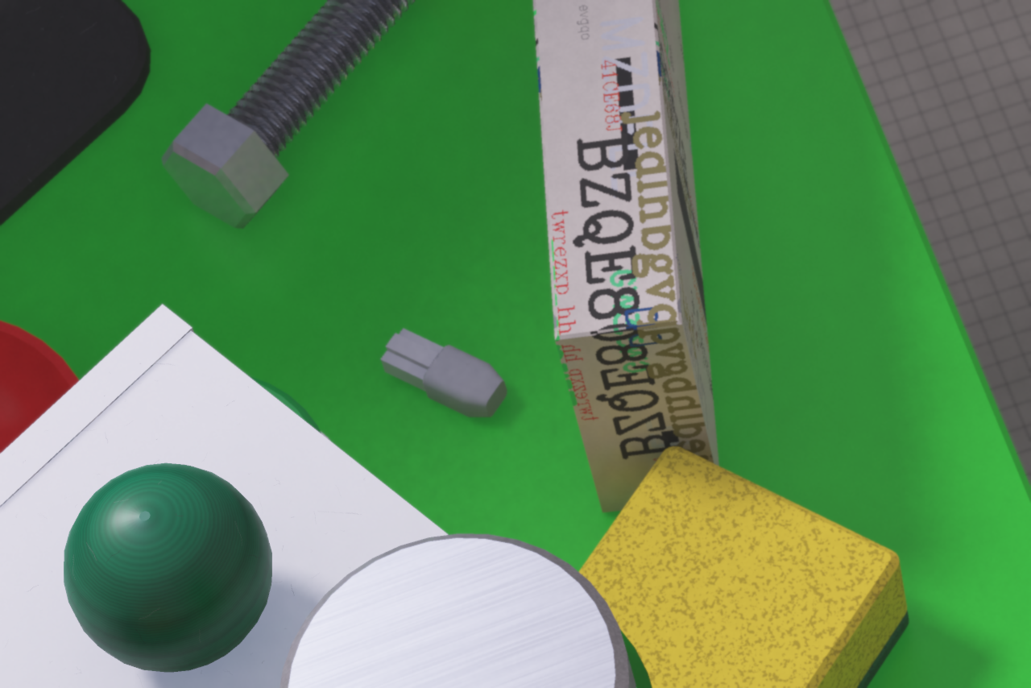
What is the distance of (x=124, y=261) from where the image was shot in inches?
50.12

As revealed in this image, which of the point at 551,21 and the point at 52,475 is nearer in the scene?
the point at 52,475

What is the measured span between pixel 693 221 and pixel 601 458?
0.286 feet

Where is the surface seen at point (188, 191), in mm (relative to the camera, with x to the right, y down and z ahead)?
(-95, -44, 1272)

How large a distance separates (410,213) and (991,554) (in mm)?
203

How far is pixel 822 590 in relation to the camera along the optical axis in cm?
114.0

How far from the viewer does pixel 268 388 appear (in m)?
1.106

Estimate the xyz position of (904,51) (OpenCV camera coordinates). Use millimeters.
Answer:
(194, -146, 2199)

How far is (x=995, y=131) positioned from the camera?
7.105ft

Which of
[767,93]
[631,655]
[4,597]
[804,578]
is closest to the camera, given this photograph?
[631,655]

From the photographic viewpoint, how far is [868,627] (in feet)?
3.750

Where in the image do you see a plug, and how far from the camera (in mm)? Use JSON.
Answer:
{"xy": [445, 375], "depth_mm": 1221}

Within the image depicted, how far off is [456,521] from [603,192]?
0.374 feet

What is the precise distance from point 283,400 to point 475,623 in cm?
38.9

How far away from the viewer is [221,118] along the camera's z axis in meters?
1.256

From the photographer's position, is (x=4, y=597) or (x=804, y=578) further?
(x=804, y=578)

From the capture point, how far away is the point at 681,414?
116.2 centimetres

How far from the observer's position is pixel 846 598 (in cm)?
113.8
